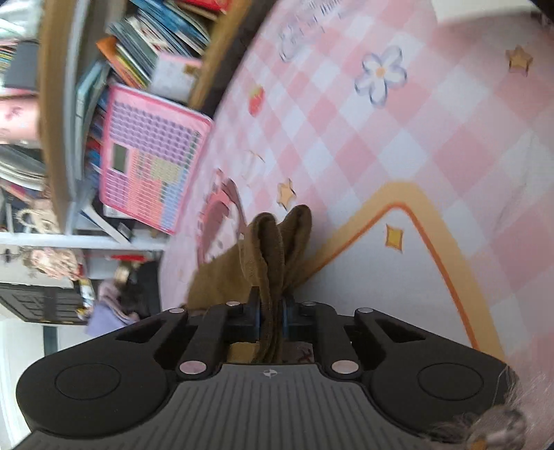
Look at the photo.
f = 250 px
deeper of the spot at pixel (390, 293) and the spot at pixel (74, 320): spot at pixel (74, 320)
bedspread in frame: true
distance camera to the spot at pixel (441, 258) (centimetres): 11
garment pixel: (277, 242)
